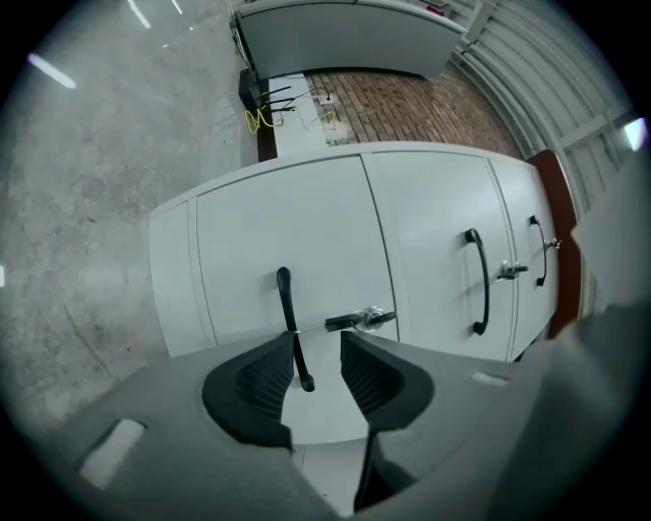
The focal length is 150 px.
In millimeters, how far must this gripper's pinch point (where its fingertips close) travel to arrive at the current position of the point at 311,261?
56

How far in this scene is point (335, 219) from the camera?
127 mm

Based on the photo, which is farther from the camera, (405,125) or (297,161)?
(405,125)

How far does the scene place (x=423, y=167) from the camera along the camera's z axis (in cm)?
12.7

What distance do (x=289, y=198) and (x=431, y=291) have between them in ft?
0.509

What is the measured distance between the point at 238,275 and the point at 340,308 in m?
0.093

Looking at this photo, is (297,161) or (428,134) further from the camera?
(428,134)

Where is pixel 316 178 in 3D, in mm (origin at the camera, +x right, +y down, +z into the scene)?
(-4, -72, 129)

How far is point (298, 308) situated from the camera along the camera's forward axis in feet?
0.407

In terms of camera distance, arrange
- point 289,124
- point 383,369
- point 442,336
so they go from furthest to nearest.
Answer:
1. point 289,124
2. point 442,336
3. point 383,369

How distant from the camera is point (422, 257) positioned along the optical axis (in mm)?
124

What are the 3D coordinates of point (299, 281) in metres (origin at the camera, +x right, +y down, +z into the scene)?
(-0.018, 0.019, 0.126)

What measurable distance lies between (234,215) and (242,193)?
0.071 feet

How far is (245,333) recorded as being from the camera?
12.5 cm

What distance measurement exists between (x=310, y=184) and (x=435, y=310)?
0.166m

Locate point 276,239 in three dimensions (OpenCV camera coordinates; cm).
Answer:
(-3.9, -1.6, 12.8)

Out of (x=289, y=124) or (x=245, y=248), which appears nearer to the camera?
(x=245, y=248)

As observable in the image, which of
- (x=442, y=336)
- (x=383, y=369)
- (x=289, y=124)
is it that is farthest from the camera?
(x=289, y=124)

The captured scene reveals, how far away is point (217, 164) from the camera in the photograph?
0.311 meters

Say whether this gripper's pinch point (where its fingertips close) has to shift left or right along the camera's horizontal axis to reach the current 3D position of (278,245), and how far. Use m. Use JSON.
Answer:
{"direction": "left", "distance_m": 0.045}

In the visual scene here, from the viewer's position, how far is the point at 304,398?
0.121 meters

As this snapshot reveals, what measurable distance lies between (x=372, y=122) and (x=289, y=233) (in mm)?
1010

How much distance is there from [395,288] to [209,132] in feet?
1.667

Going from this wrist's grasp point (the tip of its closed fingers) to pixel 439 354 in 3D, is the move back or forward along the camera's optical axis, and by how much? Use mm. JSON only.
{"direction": "back", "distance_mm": 52}

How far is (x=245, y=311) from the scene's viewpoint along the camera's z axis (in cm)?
12.5

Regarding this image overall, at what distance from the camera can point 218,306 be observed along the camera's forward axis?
0.126 m

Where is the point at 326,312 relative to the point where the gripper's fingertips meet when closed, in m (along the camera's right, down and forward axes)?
(-0.004, -0.008, 0.014)
